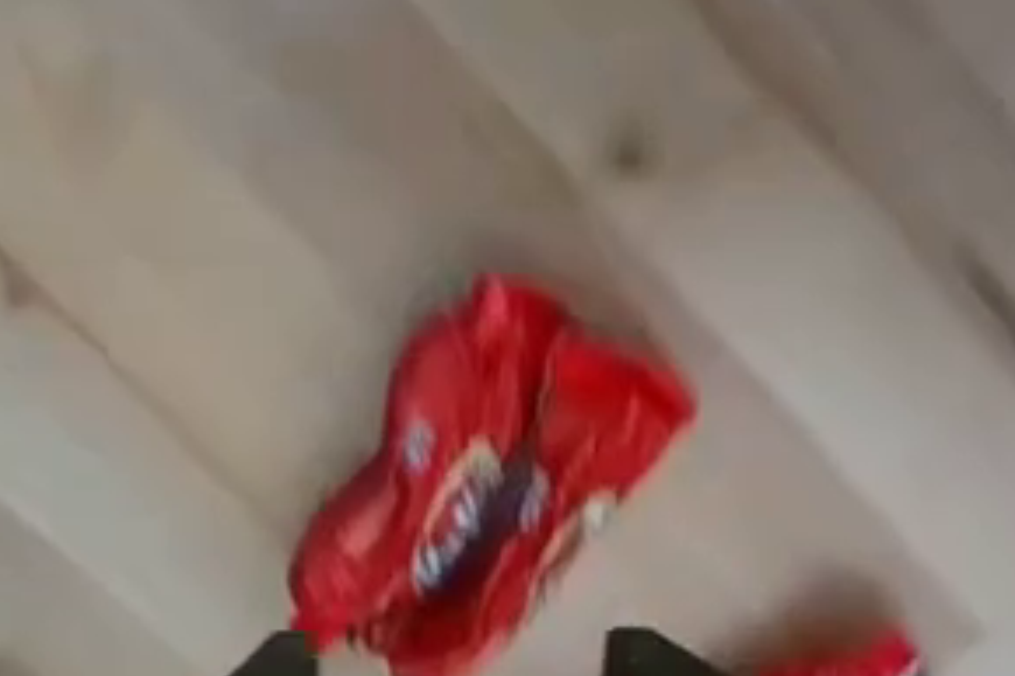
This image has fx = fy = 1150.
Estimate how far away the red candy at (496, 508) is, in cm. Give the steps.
True size ~ 4.2 cm
Edge pixels: (386, 417), (564, 565)
Apparent size = sqrt((564 - 386)**2 + (565 - 417)**2) = 231 px
Depth = focal length * true size / apparent size = 1150 * 4.2 / 231 = 20.9 cm
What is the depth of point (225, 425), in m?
0.23
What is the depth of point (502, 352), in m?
0.20
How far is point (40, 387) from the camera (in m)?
0.23
